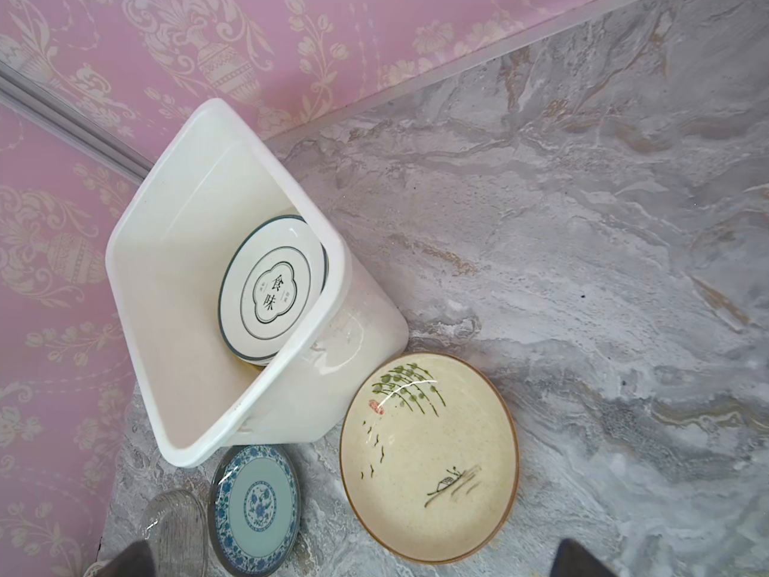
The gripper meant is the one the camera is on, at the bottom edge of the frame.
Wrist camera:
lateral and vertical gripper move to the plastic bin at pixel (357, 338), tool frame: right: 9 mm, then down: 79 mm
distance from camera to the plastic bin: 361 mm
